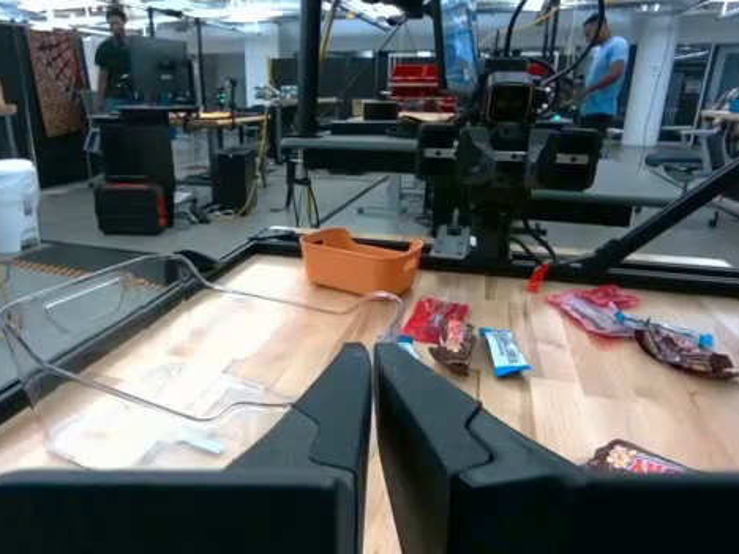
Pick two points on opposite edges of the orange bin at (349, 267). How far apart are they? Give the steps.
True span ≈ 15.2 cm
Edge pixels: (301, 253), (415, 271)
Span in pixels = √((415 − 301)² + (271 − 253)²) = 115 px
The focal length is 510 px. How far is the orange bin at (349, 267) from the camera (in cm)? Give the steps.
Depth = focal length × true span / span in pixels = 510 × 15.2 / 115 = 67.4 cm
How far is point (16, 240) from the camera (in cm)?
376.9
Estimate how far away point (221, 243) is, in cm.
393.1
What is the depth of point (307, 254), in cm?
68.7
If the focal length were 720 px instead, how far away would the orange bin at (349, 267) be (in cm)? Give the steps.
Depth = focal length × true span / span in pixels = 720 × 15.2 / 115 = 95.2 cm
